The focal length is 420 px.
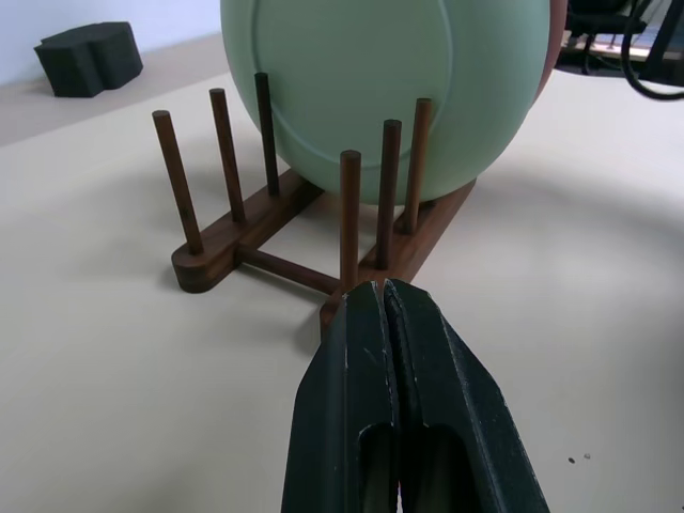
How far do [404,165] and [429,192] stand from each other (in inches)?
1.08

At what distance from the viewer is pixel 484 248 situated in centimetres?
26.9

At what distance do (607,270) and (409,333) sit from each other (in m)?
0.230

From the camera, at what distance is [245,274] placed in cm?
24.8

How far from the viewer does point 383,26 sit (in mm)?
207

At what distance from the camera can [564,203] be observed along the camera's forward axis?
0.313m

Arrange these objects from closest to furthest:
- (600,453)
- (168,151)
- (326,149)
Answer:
(600,453), (168,151), (326,149)

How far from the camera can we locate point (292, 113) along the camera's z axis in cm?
25.5

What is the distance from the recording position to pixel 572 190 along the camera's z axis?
32.7 centimetres

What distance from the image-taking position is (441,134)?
220 millimetres

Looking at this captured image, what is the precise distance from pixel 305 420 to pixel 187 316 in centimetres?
17.3

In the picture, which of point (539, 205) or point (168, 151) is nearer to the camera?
point (168, 151)

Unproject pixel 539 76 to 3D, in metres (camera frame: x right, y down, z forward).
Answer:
(0.099, -0.091, 0.211)

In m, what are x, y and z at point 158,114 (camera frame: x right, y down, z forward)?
(-0.082, -0.064, 0.190)

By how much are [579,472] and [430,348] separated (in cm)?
12.9

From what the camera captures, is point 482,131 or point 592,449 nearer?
point 592,449

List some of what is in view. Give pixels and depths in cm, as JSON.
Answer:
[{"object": "rack", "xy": [266, 258], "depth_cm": 24.0}]

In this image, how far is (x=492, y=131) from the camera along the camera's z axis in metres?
0.218
